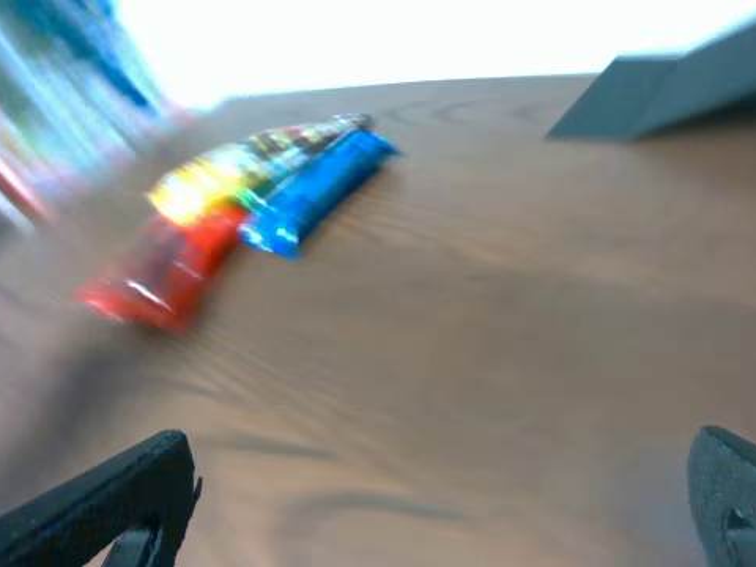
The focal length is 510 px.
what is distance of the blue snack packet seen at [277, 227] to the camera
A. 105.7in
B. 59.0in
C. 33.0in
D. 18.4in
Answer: D
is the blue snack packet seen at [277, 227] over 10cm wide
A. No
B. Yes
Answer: A
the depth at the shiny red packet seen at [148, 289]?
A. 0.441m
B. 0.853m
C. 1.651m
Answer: A
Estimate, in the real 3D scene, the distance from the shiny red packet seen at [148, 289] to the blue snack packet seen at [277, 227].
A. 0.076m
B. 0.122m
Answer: B
